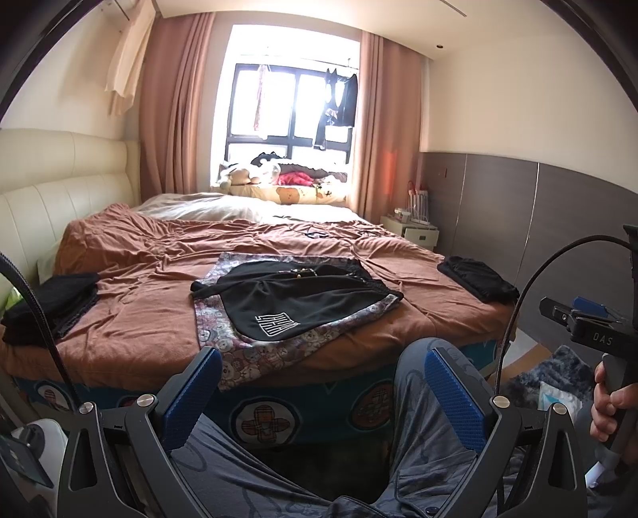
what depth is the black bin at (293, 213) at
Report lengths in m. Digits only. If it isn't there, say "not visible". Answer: not visible
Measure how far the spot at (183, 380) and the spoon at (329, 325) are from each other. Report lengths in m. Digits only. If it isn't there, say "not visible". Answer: not visible
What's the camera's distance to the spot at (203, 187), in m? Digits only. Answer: 1.83
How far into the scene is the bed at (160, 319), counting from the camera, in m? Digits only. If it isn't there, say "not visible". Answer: 0.46
